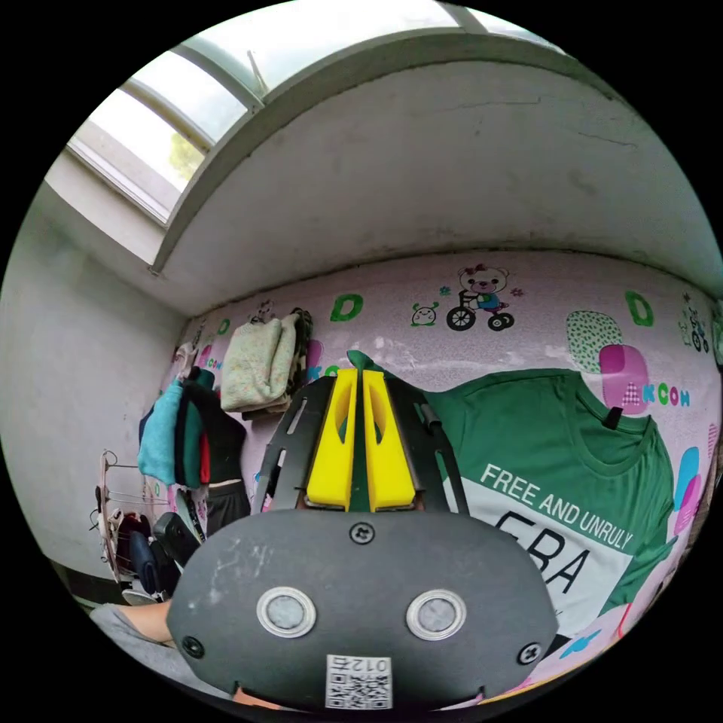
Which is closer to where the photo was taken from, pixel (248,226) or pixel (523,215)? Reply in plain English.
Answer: Pixel (523,215), by the look of it.
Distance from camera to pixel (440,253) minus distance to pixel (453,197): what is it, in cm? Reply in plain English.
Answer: 15cm, approximately.
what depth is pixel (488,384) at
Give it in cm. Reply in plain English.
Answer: Estimated at 33cm.
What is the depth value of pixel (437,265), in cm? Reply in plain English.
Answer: Roughly 49cm.
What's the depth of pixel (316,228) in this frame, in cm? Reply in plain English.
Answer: It's about 51cm away.
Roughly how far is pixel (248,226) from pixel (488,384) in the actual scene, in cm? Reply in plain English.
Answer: I get 76cm.
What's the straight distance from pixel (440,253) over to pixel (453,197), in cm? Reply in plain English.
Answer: It's about 16cm.
